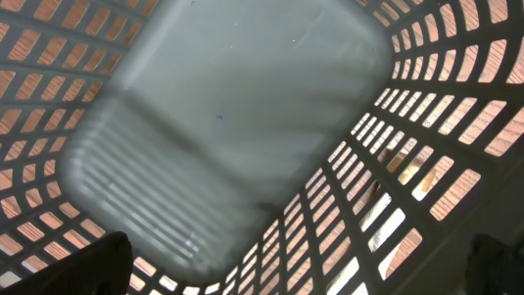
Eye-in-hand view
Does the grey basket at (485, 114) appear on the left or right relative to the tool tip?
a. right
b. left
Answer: a
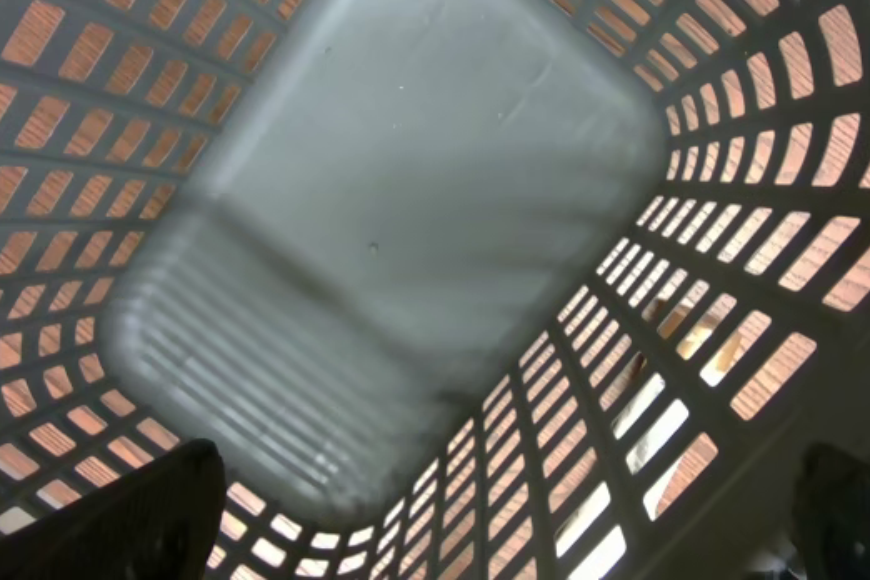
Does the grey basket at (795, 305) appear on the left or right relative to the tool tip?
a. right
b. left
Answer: a
